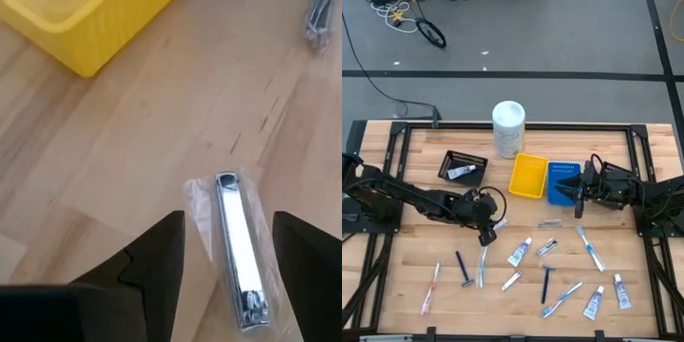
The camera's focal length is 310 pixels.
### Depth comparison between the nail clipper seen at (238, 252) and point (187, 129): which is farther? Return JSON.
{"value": "point (187, 129)"}

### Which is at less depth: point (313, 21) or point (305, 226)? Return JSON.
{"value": "point (305, 226)"}

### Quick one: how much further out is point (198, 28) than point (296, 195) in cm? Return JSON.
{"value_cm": 3}

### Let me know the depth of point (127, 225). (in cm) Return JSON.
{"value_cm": 16}

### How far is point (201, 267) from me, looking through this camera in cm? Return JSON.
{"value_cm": 16}

